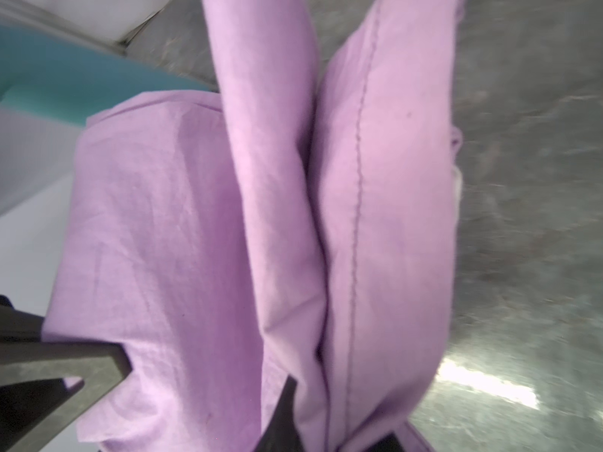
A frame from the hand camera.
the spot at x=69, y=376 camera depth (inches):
4.6
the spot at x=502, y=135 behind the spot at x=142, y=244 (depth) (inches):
1.9
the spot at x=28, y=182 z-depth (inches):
22.1
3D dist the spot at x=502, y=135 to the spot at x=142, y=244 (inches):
9.2
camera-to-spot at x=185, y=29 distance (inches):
16.8
